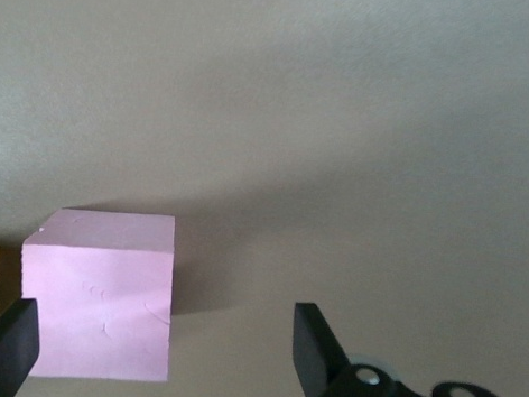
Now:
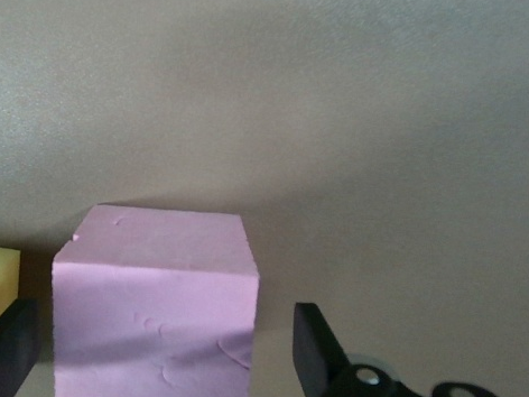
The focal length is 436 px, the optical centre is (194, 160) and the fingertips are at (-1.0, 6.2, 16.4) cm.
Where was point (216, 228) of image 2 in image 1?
[152, 224]
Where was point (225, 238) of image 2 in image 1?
[157, 230]
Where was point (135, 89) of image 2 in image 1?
[91, 117]
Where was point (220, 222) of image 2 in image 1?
[156, 220]
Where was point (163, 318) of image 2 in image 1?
[104, 286]
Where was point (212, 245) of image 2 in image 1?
[145, 234]
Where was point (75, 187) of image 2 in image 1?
[44, 195]
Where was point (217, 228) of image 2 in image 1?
[153, 224]
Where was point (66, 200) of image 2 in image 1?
[36, 205]
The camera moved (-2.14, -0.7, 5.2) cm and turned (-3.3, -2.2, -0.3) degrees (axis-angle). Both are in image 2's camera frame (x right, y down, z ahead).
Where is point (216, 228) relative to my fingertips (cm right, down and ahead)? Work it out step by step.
In image 1: (152, 224)
Lens distortion: small
With the camera's turn undone = (152, 224) rotated by (3.3, 2.2, 0.3) degrees = (169, 198)
Parallax in x = 169 − 216 = -47 px
Pixels from centre = 169 − 194 = -25 px
Depth = (focal length × move right − pixels from centre × move ahead) ÷ parallax = (436 × (-2.14) − (-25) × 5.2) ÷ (-47) = (-933.04 − (-130)) ÷ (-47) = -803.04 ÷ (-47) = 17.1 cm
Right of the camera = (x − centre x) × depth ÷ focal length = (216 − 194) × 17.1 ÷ 436 = 0.9 cm
Down from the camera = (y − centre y) × depth ÷ focal length = (228 − 160) × 17.1 ÷ 436 = 2.7 cm
From the fingertips = (right, down, depth) − fingertips = (0.9, 2.7, 17.1) − (-1.0, 6.2, 16.4) = (1.9, -3.5, 0.7) cm
Between the fingers? no
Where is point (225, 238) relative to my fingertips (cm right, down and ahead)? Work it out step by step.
In image 1: (157, 230)
Lens distortion: small
With the camera's turn undone = (157, 230) rotated by (3.3, 2.2, 0.3) degrees = (174, 204)
Parallax in x = 174 − 225 = -51 px
Pixels from centre = 174 − 194 = -20 px
Depth = (focal length × move right − pixels from centre × move ahead) ÷ parallax = (436 × (-2.14) − (-20) × 5.2) ÷ (-51) = (-933.04 − (-104)) ÷ (-51) = -829.04 ÷ (-51) = 16.3 cm
Right of the camera = (x − centre x) × depth ÷ focal length = (225 − 194) × 16.3 ÷ 436 = 1.2 cm
Down from the camera = (y − centre y) × depth ÷ focal length = (238 − 160) × 16.3 ÷ 436 = 2.9 cm
From the fingertips = (right, down, depth) − fingertips = (1.2, 2.9, 16.3) − (-1.0, 6.2, 16.4) = (2.2, -3.3, -0.1) cm
Between the fingers? no
